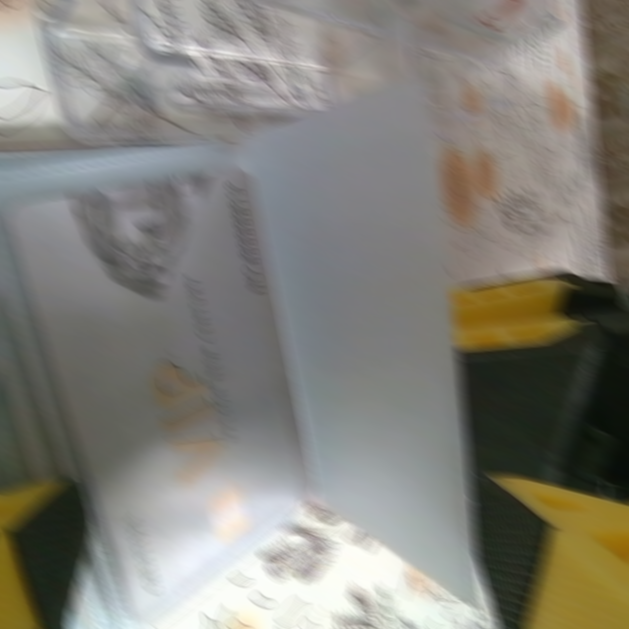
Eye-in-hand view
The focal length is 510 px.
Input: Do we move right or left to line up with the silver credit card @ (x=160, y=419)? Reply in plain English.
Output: Left, that's it.
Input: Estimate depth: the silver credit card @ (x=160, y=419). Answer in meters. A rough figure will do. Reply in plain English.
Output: That's 0.11 metres.
